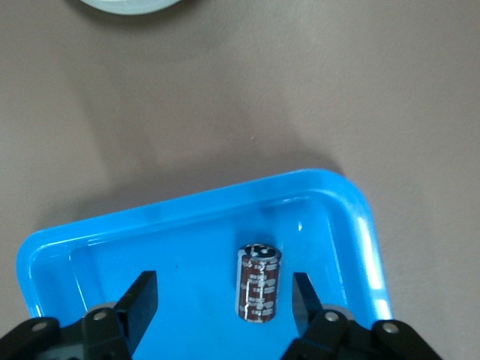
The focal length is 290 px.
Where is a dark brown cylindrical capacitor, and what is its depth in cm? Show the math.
Pixel: (259, 259)
Edge pixels: (253, 322), (260, 243)
Apparent size = √((260 - 253)² + (322 - 243)²) = 79 px
Physical size ≈ 5.2 cm
Distance = focal length · physical size / apparent size = 290 · 5.2 / 79 = 19.1 cm
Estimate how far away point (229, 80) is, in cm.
20.2
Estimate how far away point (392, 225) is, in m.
0.199
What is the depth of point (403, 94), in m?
0.185
